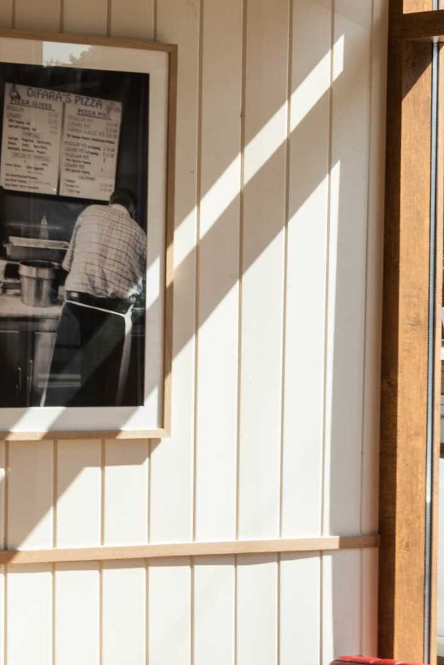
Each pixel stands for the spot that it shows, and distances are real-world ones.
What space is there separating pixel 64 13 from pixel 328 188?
0.97m

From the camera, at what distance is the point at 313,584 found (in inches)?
220

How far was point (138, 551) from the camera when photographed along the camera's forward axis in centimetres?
521

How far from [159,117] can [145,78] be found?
0.37 feet

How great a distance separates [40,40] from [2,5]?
5.3 inches

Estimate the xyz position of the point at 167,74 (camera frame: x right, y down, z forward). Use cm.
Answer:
(-15, -71, 531)

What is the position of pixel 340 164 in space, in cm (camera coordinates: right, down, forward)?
(35, -49, 566)

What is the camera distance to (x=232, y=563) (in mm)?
5415

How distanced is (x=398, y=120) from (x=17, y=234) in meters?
1.30

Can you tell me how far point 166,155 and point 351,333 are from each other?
819mm

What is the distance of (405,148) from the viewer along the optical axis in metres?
5.71

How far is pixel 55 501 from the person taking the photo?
5.11m

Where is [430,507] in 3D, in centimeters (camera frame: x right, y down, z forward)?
(63, 53, 572)

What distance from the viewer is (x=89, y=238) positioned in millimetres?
5164

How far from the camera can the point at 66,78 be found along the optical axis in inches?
203

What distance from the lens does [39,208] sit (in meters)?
5.10

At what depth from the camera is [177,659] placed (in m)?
5.31

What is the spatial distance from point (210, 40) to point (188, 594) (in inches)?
61.2
